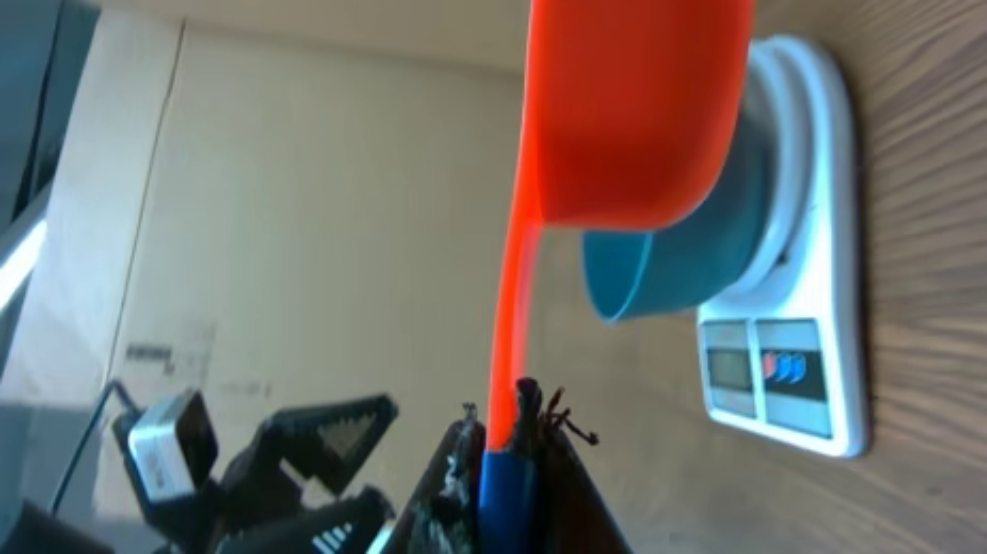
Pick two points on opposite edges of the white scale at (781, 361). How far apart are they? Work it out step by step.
Physical span ≈ 21.1 cm
Edges: (768, 39), (785, 442)
Apparent span = sqrt((785 - 768)^2 + (442 - 39)^2) = 403 px
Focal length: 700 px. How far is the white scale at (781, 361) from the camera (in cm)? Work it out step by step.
Depth = focal length * physical span / apparent span = 700 * 21.1 / 403 = 36.7 cm
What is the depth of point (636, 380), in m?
0.649
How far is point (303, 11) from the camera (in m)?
0.965
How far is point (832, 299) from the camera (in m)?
0.315
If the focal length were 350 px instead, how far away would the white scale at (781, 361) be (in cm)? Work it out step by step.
Depth = focal length * physical span / apparent span = 350 * 21.1 / 403 = 18.3 cm
